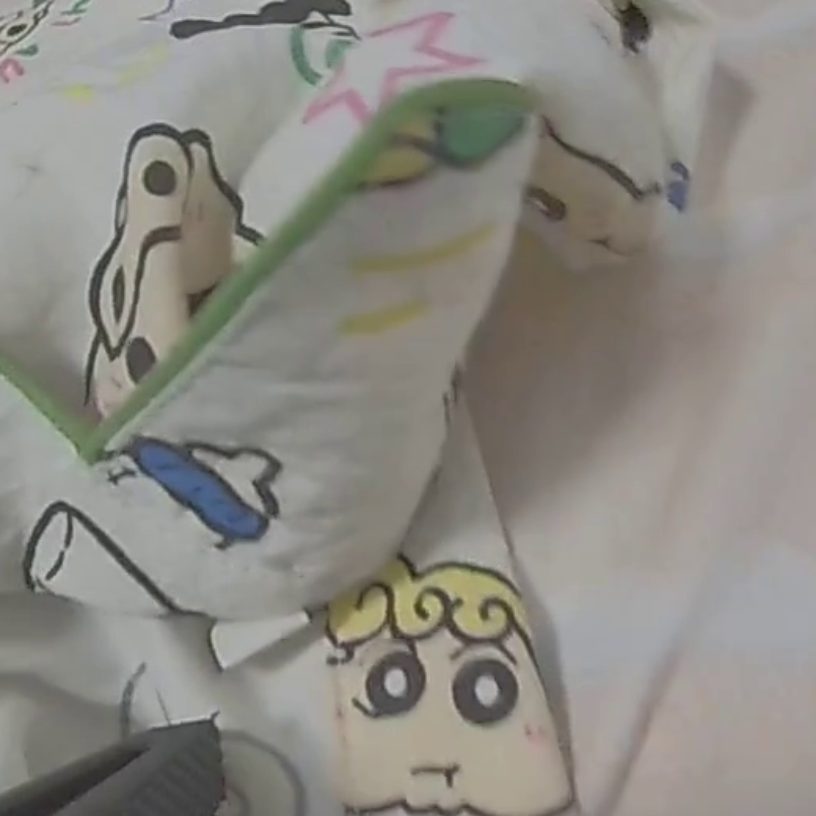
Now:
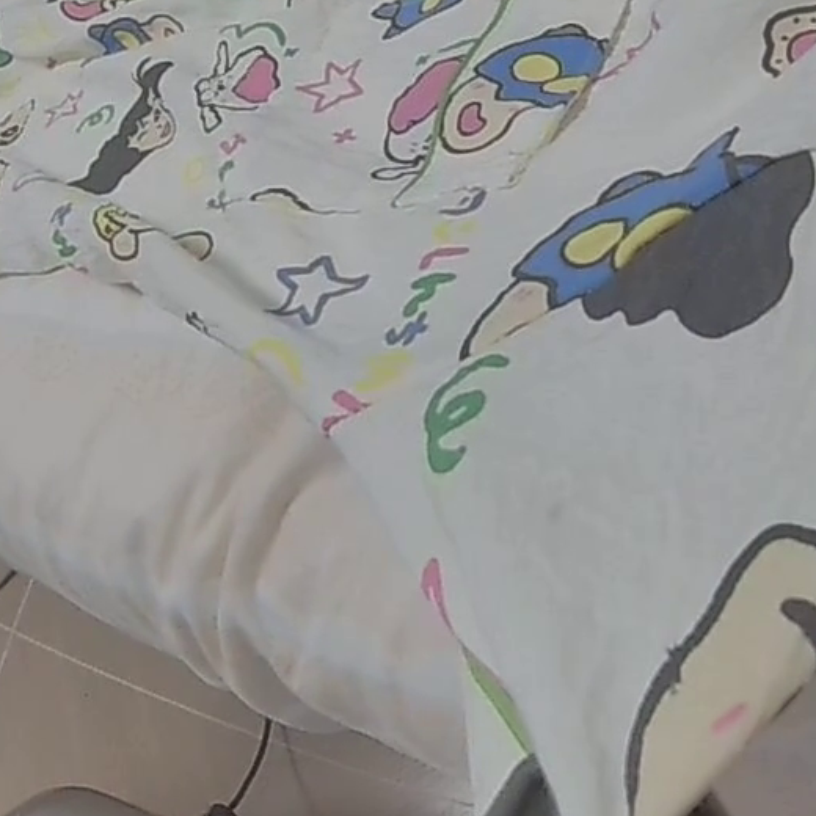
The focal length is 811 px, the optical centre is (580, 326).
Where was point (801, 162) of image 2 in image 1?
moved
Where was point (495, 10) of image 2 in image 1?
out of view
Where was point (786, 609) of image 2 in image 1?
moved
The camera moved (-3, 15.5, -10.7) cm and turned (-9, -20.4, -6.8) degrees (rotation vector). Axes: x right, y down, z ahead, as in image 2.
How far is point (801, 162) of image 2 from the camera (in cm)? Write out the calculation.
Same point in image 1: it moved, so can't triangulate
Estimated depth ≈ 11.4 cm
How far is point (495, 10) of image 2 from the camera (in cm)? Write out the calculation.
Same point in image 1: out of view, so can't triangulate
Estimated depth ≈ 22.9 cm
